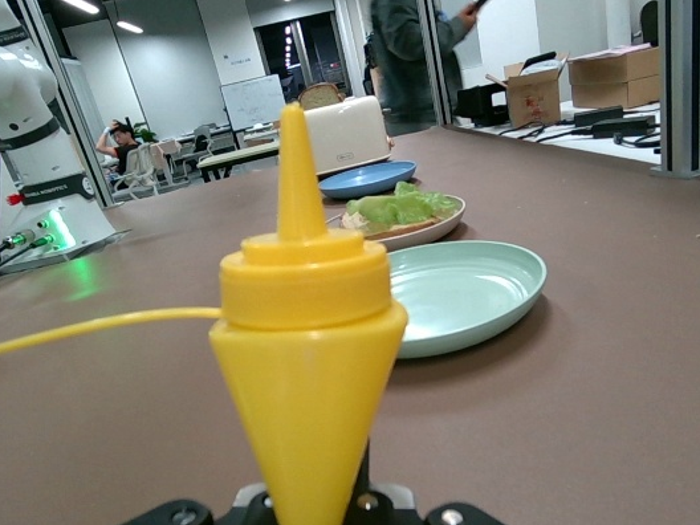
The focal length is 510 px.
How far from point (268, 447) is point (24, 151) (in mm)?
1119

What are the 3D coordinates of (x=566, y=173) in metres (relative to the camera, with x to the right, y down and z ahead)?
(0.337, -0.139, 0.785)

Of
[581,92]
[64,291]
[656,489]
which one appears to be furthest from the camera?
[581,92]

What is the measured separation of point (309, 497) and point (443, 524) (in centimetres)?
2.9

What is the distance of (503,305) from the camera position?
397 millimetres

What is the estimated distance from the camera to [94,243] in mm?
1079

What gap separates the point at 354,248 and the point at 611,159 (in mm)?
828

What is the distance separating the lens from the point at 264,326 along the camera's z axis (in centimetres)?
10.3

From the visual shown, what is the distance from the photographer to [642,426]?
251 millimetres

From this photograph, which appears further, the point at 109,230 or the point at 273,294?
the point at 109,230

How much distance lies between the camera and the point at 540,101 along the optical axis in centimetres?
136.6

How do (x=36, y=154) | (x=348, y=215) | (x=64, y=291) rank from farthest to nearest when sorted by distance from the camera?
(x=36, y=154) > (x=64, y=291) > (x=348, y=215)

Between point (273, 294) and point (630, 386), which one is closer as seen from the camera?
point (273, 294)

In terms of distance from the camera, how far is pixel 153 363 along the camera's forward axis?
1.513 ft

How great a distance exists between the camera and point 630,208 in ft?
1.860

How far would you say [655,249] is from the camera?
0.449 m

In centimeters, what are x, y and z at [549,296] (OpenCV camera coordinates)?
(16.3, 2.8, 41.2)

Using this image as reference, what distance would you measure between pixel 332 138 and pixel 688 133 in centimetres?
78.3

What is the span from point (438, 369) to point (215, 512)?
16.4 centimetres

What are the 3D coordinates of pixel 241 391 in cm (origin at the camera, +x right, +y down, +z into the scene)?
(-2.2, 2.7, 10.7)

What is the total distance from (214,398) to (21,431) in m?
0.157

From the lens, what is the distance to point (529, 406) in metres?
0.287

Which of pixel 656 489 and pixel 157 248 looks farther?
pixel 157 248
